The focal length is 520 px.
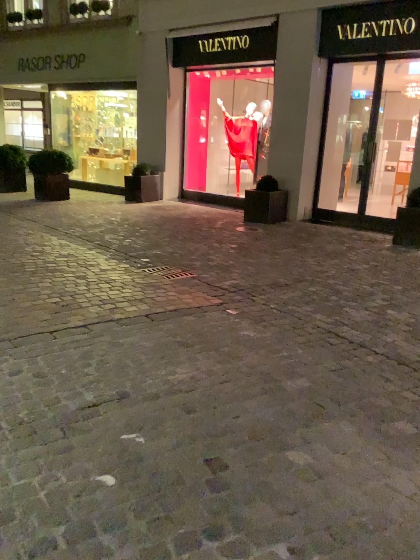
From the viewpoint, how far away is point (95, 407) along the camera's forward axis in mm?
2451

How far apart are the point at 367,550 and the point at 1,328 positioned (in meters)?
2.61

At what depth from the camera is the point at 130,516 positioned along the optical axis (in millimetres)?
1754

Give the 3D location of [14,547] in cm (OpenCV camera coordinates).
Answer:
(-60, 82, 160)

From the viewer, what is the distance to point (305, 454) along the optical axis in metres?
2.16

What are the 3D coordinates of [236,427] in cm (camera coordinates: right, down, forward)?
(12, 66, 234)

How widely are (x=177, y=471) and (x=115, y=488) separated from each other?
0.25 meters

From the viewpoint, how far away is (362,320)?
12.9 ft

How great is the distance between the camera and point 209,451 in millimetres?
2144

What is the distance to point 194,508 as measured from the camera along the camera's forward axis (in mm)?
1807

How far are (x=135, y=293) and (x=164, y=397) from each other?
181 cm

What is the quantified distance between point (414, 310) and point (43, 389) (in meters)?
2.98

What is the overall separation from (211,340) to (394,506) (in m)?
1.67

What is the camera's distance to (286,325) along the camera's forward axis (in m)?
3.73

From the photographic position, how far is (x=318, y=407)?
258 centimetres

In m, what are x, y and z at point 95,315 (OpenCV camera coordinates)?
(-0.81, 0.26, 3.72)

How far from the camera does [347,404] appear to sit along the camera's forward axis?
2.63m

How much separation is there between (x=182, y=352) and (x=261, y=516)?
4.73 ft
